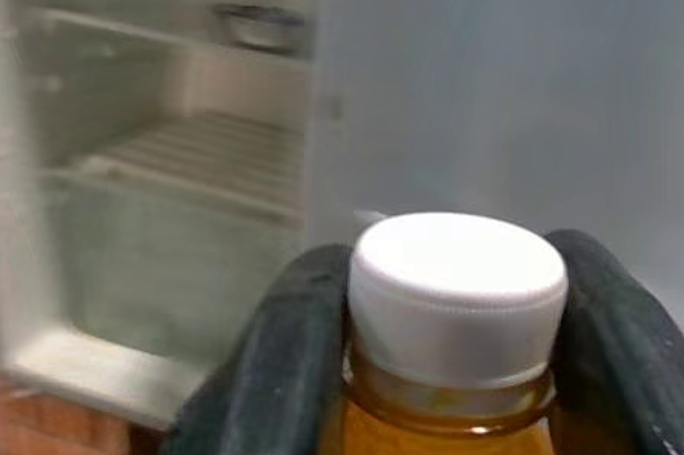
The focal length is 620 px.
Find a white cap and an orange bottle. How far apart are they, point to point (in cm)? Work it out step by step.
White cap: pixel (455, 294), depth ≈ 7.0 cm
Orange bottle: pixel (431, 343), depth ≈ 7.2 cm
Offset in the image plane ≈ 0.6 cm
Depth offset = 7.2 − 7.0 = 0.2 cm
Distance = √(offset in the image plane² + depth offset²) = √(0.6² + 0.2²) = 0.6 cm
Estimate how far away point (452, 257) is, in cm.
7.8
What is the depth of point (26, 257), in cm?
71.5
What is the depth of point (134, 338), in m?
0.793
